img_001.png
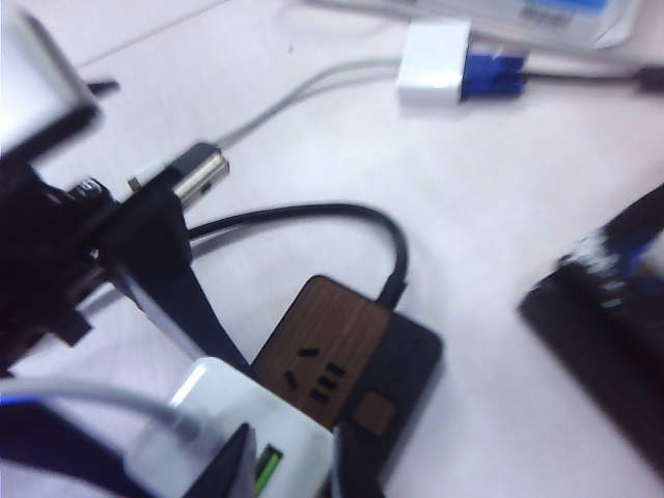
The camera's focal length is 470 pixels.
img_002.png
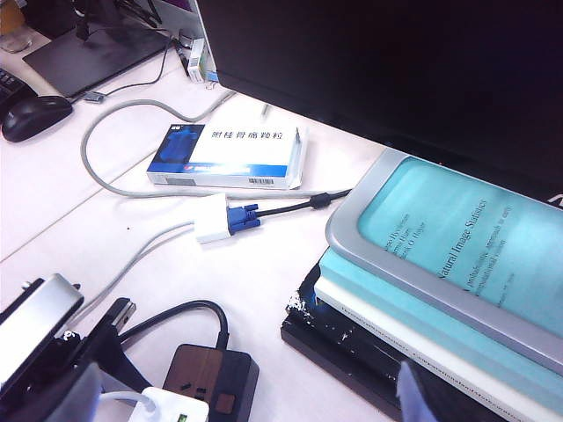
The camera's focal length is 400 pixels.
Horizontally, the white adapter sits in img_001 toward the right.
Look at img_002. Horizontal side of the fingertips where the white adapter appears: left
